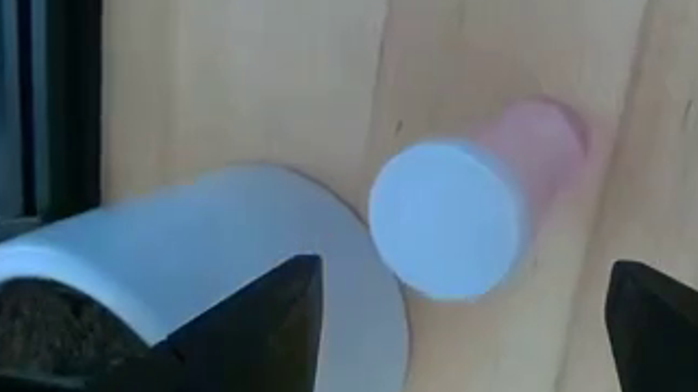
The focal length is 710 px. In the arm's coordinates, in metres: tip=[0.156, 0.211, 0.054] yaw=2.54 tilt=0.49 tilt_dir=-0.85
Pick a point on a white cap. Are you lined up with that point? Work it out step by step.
White cap: at (449, 205)
Spot straight below the gripper: (486, 277)
Offset right in the image ≈ -0.007 m
Offset up in the image ≈ 0.011 m
Image right, in the arm's axes = (cos(yaw), sin(yaw)) = (cos(2.54), sin(2.54)) = (-0.824, 0.566)
Image up, in the arm's axes = (-sin(yaw), cos(yaw)) = (-0.566, -0.824)
Move = offset right × image right + offset up × image up = -0.007 × (-0.824, 0.566) + 0.011 × (-0.566, -0.824) = (0.000, -0.013) m
Target = tip + move = (0.156, 0.211) + (0.000, -0.013) = (0.156, 0.198) m
Distance to move = √(0.000² + (-0.013)²) = 0.013 m
Lined up (within 0.02 m)? 0.013 < 0.02, so yes
